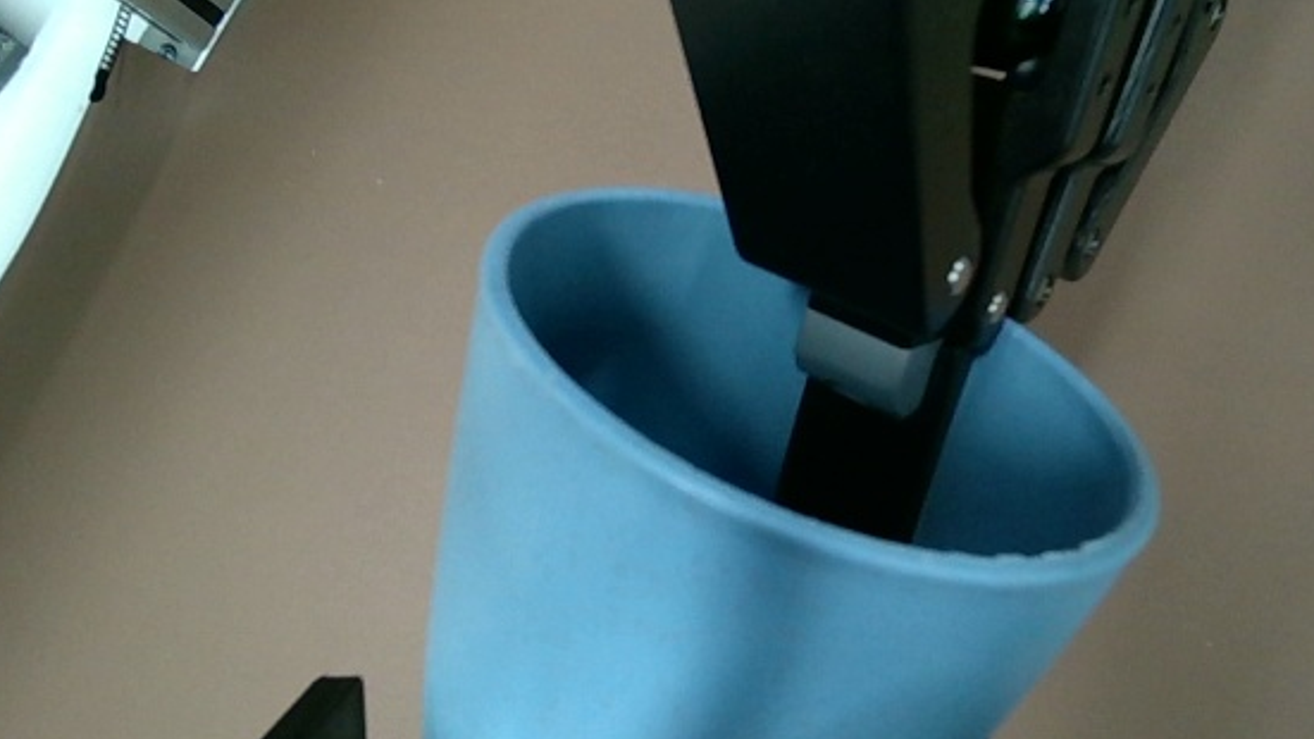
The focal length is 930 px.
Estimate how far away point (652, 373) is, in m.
0.182
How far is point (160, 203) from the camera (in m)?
0.495
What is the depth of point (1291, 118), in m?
0.419
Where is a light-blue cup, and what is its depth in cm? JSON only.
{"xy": [704, 694], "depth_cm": 11.3}
